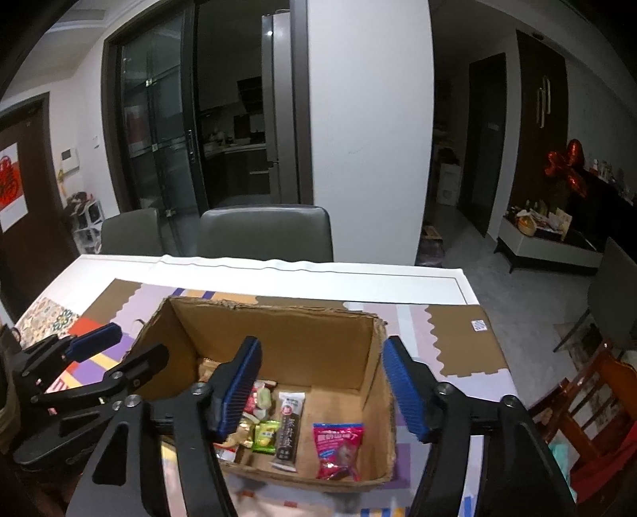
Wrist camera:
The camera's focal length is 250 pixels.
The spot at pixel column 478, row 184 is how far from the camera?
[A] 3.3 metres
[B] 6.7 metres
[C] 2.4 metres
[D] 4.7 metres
C
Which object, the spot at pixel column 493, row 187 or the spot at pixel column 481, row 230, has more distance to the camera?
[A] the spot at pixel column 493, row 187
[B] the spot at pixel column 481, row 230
B
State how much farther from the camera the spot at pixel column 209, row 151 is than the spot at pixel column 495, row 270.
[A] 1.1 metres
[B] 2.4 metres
A
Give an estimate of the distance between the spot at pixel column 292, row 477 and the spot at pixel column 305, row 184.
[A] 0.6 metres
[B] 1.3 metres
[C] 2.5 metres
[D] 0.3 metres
B
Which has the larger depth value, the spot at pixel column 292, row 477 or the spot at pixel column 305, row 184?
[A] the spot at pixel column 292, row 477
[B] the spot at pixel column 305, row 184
B
